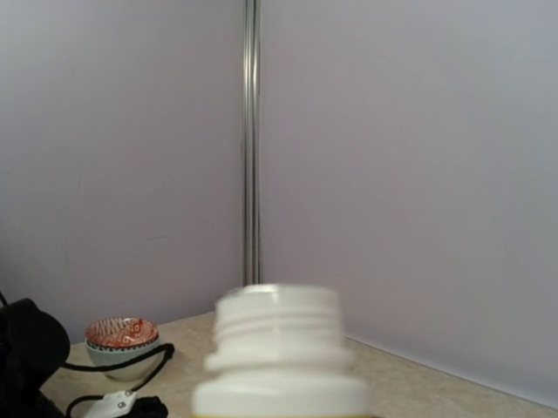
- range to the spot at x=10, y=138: 0.725 metres
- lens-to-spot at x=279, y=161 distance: 1.026 metres
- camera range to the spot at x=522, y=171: 0.614 metres
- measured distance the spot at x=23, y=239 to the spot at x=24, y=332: 0.509 metres
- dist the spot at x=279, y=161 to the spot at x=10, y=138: 0.571 metres
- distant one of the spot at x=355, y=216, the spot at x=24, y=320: The spot at x=355, y=216
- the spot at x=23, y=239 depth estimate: 0.757 metres
